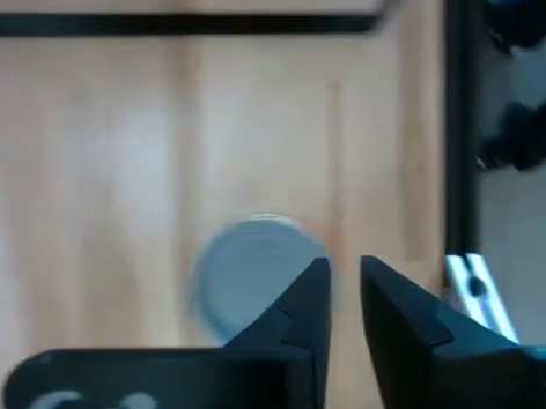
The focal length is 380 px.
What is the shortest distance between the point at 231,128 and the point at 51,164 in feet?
0.31

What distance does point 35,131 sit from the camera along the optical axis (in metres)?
0.20

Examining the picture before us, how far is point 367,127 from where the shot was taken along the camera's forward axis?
7.87 inches

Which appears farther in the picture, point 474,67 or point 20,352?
point 20,352

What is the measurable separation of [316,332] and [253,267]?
14.4 cm

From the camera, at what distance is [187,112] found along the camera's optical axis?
200 mm

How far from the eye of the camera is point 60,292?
0.21m

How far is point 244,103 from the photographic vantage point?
199 millimetres

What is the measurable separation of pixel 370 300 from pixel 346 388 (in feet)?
0.50

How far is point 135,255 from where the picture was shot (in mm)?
207

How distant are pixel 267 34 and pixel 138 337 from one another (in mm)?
177

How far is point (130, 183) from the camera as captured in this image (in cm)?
20.3

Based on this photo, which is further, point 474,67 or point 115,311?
point 115,311

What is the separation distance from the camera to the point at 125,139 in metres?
0.20

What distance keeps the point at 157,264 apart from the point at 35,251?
0.06 meters

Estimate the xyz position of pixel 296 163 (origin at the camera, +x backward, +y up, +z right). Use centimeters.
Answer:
(-20.2, 2.2, 1.3)

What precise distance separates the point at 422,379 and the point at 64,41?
21.8 cm

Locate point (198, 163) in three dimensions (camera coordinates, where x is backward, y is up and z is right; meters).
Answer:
(-0.202, 0.022, -0.039)

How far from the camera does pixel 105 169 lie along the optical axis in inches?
7.99

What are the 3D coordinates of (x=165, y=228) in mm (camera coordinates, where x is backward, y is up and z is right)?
(-206, -13, -56)
